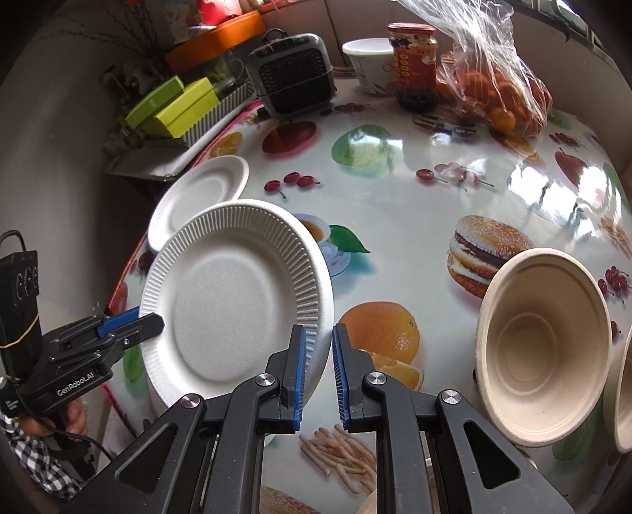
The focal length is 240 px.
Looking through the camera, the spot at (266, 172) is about 28.8 cm away.
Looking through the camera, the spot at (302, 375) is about 9.0 cm away.
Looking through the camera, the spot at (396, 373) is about 15.6 cm away.
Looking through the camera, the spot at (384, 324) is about 17.5 cm away.
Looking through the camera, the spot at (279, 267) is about 15.5 cm away.
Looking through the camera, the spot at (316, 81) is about 27.9 cm away.
